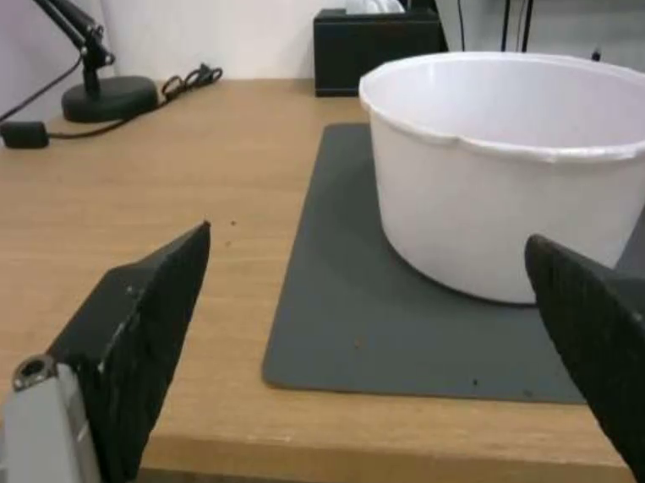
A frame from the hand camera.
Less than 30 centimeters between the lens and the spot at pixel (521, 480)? Yes.
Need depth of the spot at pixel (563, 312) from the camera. The camera is 10.4 centimeters from the spot at pixel (563, 312).
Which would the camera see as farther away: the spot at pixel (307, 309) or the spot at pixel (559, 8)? the spot at pixel (559, 8)
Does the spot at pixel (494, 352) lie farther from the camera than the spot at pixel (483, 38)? No.
